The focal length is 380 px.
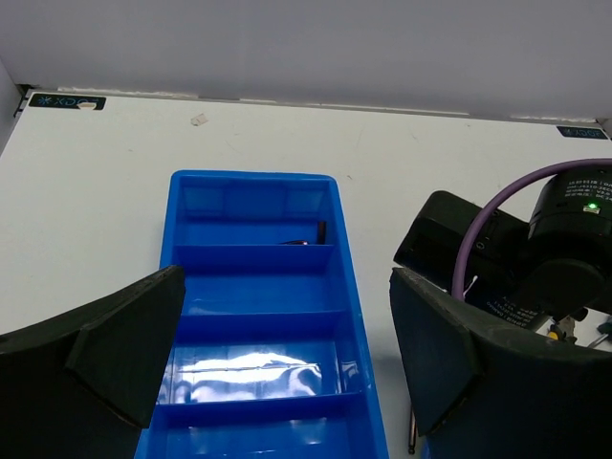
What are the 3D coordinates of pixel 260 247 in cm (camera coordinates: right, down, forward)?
(-4.4, 1.6, 43.0)

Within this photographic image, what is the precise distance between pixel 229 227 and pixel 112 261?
0.148 m

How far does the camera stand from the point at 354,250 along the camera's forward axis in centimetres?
51.7

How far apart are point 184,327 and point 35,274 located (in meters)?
0.196

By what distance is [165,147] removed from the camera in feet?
1.883

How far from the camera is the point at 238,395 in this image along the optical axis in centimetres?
38.6

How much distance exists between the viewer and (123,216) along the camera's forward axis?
493mm

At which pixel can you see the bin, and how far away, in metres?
(251, 330), 0.408 metres

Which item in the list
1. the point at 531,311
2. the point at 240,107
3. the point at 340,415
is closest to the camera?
the point at 531,311

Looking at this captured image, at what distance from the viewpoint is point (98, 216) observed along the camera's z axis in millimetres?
488

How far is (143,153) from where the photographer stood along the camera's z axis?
56.1 cm

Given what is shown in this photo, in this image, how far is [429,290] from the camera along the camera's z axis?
0.373 ft

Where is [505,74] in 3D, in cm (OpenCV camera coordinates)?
(39.0, -30.0, 70.1)

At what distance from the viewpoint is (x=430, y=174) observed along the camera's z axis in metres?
0.626

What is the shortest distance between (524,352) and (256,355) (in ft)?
1.229

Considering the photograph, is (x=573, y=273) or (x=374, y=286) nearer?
(x=573, y=273)

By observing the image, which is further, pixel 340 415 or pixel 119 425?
pixel 340 415

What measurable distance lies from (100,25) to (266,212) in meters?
0.390
